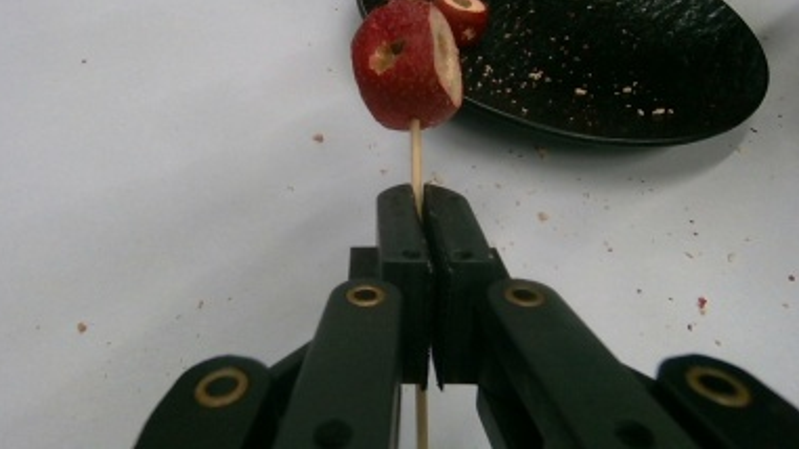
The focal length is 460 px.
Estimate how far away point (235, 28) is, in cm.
24.1
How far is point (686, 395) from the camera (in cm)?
5.4
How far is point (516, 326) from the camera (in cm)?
6.4
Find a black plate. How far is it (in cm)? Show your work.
Position in the image: (617, 59)
Opposite edges: (481, 45), (758, 45)
Size in the image = 758 - 481 = 277 px
True size ≈ 14.1 cm
Depth = focal length · true size / size in the image = 460 · 14.1 / 277 = 23.4 cm
